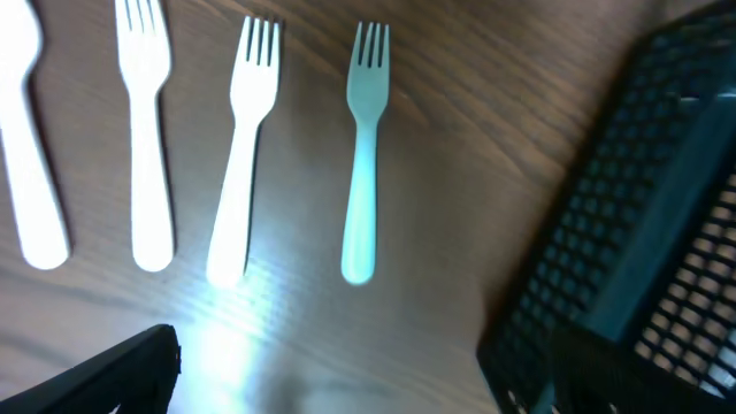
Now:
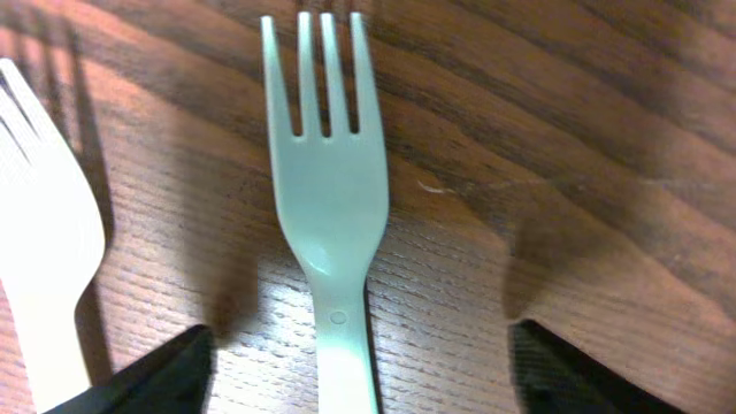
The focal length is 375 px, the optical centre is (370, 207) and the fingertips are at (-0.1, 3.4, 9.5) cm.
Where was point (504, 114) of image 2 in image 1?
[431, 71]
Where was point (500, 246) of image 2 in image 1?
[427, 122]
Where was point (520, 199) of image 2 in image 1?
[435, 104]
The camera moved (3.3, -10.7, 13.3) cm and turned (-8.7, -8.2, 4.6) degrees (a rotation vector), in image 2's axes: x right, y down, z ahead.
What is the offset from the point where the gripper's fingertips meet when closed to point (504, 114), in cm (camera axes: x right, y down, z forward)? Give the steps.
In image 1: (431, 71)
Lens distortion: small
With the camera's turn undone = (431, 71) rotated by (8.7, 8.2, -4.6) degrees = (480, -11)
Shift in y = -11 - 114 = -125 px
Pixels from centre = -11 - 207 = -218 px
Depth = (focal length * move down - pixels from centre * move ahead) / shift = (375 * (-10.7) - (-218) * 13.3) / (-125) = (-4012.5 - (-2899.4)) / (-125) = -1113.1 / (-125) = 8.9 cm
Right of the camera = (x - centre x) * depth / focal length = (504 - 370) * 8.9 / 375 = 3.2 cm
Down from the camera = (y - centre y) * depth / focal length = (114 - 207) * 8.9 / 375 = -2.2 cm
From the fingertips = (right, down, depth) - fingertips = (3.2, -2.2, 8.9) - (-0.1, 3.4, 9.5) = (3.3, -5.6, -0.6) cm
Would closing now pinch that exact spot? no
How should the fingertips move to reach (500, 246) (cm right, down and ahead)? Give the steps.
In image 1: (427, 122)
Lens distortion: small
With the camera's turn undone = (427, 122) rotated by (8.7, 8.2, -4.6) degrees = (478, 49)
Shift in y = 49 - 246 = -197 px
Pixels from centre = 49 - 207 = -158 px
Depth = (focal length * move down - pixels from centre * move ahead) / shift = (375 * (-10.7) - (-158) * 13.3) / (-197) = (-4012.5 - (-2101.4)) / (-197) = -1911.1 / (-197) = 9.7 cm
Right of the camera = (x - centre x) * depth / focal length = (500 - 370) * 9.7 / 375 = 3.4 cm
Down from the camera = (y - centre y) * depth / focal length = (246 - 207) * 9.7 / 375 = 1.0 cm
From the fingertips = (right, down, depth) - fingertips = (3.4, 1.0, 9.7) - (-0.1, 3.4, 9.5) = (3.5, -2.4, 0.2) cm
Would closing now pinch that exact spot? no
